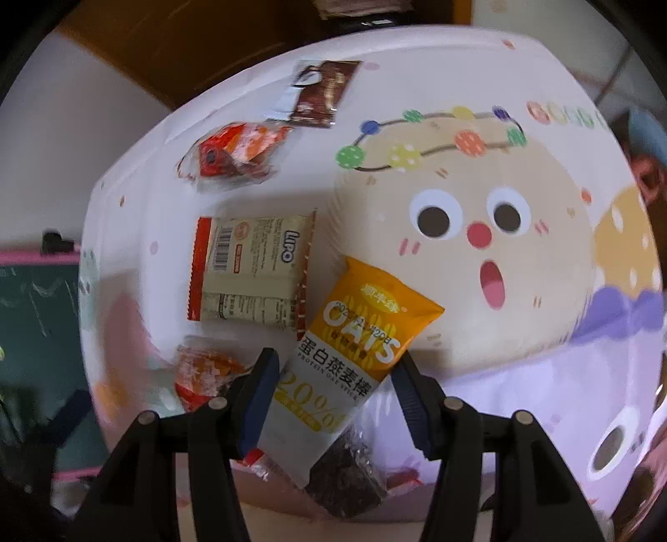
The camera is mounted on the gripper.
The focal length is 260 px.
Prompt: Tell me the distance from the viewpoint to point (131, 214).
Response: Maybe 0.197m.

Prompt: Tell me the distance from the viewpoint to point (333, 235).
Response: Maybe 0.137m.

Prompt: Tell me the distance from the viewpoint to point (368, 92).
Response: Maybe 0.140m.

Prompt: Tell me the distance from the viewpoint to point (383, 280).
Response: Maybe 0.114m.

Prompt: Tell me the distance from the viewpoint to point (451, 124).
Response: Maybe 0.124m.

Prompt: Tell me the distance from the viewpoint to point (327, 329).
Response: Maybe 0.115m.

